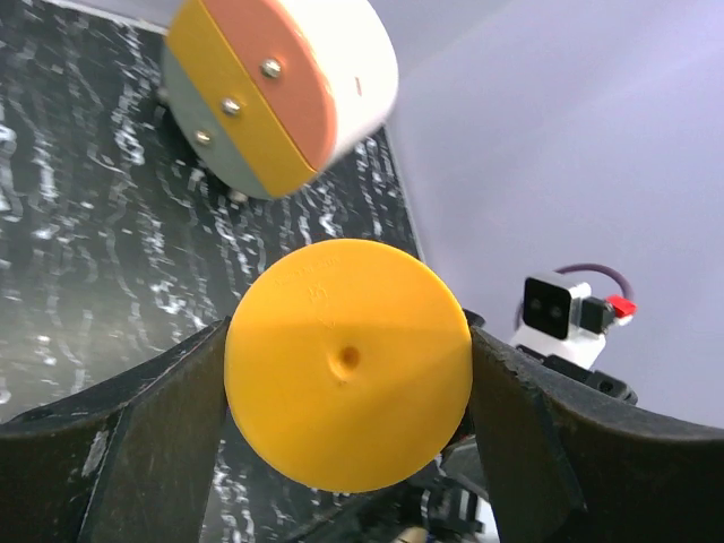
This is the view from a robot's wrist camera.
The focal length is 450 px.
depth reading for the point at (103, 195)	50.5 cm
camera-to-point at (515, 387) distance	9.6 cm
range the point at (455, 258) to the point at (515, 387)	83.9 cm
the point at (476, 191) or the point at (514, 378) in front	the point at (514, 378)
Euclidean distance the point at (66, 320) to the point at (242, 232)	24.8 cm
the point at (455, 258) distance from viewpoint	91.4 cm
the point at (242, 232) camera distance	62.5 cm
